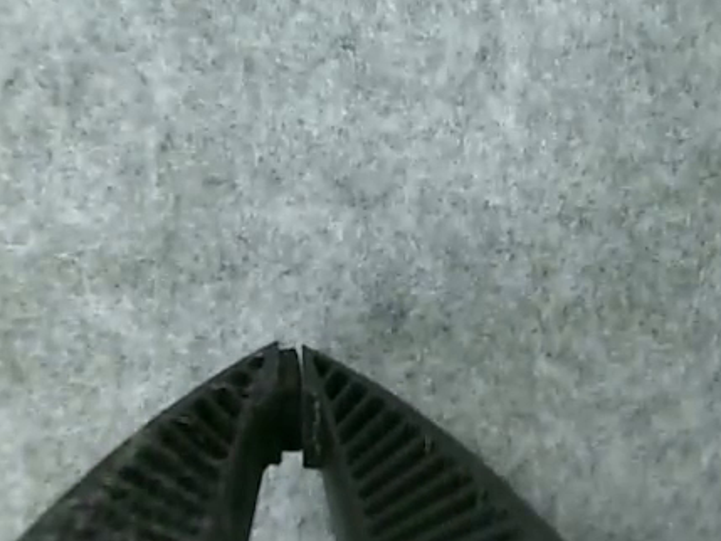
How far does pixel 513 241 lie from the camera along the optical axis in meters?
0.15

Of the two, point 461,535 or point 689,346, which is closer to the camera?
point 461,535

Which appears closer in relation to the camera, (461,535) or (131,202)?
(461,535)

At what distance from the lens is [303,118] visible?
0.499ft

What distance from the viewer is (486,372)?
14.8cm

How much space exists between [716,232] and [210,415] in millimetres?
103

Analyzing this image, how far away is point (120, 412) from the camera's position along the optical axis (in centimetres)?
14.9

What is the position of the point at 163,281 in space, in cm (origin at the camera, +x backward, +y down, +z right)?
(-15.0, 0.2, -3.9)

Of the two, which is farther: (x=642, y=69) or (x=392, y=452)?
(x=642, y=69)

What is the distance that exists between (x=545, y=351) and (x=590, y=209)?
0.096 feet

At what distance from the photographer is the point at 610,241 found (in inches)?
5.88

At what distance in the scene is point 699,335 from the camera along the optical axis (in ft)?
0.49

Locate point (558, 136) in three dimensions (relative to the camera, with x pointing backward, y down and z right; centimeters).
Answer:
(-15.1, -2.6, 3.9)

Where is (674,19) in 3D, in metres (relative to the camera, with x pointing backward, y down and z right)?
(-0.152, -0.050, 0.062)

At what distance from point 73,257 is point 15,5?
0.05 m

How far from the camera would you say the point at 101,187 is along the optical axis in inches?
5.98

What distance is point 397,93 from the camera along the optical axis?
0.15 metres

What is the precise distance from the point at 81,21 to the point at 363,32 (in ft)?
0.19

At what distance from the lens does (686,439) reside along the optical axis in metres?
0.15

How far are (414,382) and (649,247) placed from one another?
5.3cm
